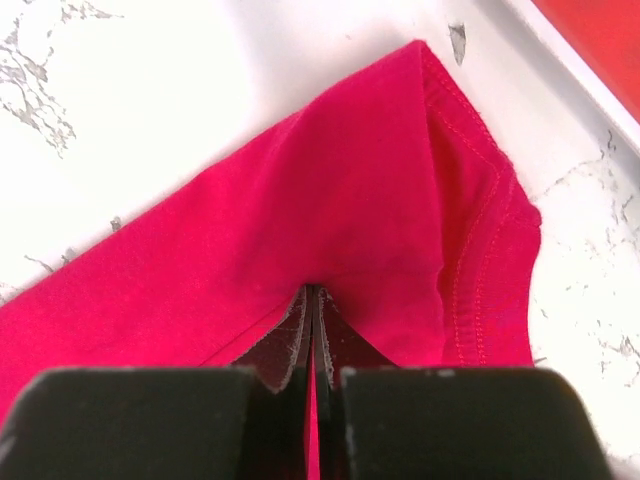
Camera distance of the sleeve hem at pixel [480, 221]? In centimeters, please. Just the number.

13.3

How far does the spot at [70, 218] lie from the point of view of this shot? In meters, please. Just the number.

0.154

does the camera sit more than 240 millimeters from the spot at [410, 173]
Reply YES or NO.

NO

